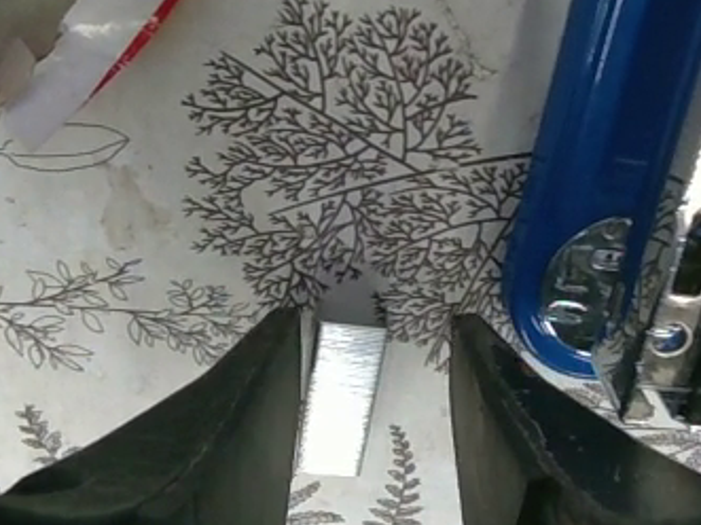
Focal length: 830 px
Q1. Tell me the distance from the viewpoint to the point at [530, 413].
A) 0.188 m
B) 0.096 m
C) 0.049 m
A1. B

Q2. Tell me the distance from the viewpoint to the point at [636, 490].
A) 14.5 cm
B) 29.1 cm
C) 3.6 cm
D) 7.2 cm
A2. D

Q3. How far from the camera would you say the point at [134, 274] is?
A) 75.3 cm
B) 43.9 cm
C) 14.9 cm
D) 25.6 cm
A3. C

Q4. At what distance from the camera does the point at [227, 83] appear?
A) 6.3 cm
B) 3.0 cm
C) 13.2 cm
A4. C

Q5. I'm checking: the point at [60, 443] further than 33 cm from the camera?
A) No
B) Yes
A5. A

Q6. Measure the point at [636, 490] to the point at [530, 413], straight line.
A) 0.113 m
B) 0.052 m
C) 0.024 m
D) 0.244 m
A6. C

